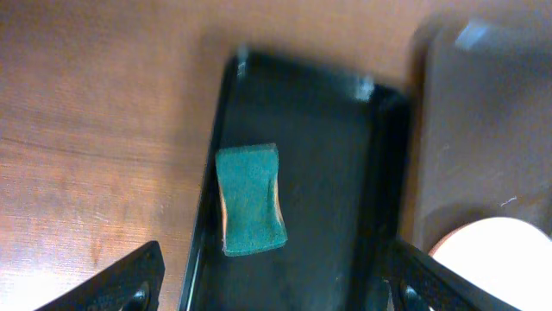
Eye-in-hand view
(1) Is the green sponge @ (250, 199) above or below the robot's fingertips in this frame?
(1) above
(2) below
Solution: 1
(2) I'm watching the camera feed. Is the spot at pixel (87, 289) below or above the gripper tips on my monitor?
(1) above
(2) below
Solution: 2
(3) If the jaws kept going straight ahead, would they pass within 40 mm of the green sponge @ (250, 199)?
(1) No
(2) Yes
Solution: 1
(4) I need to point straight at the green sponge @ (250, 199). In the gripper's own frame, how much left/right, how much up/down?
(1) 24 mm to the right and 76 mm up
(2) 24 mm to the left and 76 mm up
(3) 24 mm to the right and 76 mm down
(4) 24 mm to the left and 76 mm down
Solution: 4
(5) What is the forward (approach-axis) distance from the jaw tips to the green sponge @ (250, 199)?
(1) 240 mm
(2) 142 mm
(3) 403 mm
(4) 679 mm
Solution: 2
